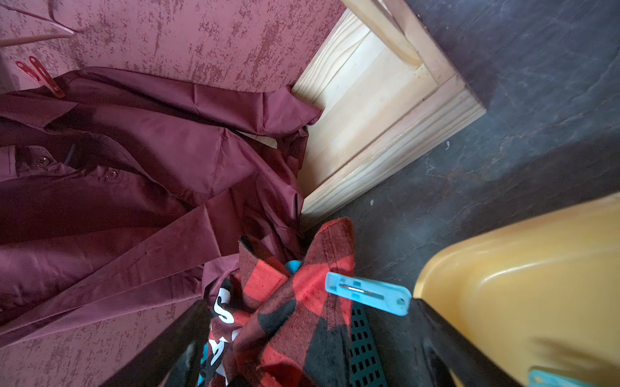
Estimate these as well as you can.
Could you estimate how far the teal-blue plastic clothespin located at 339,284 is from the fingertips of the gripper, in cm? Tell me briefly. It measures 5.0 centimeters.
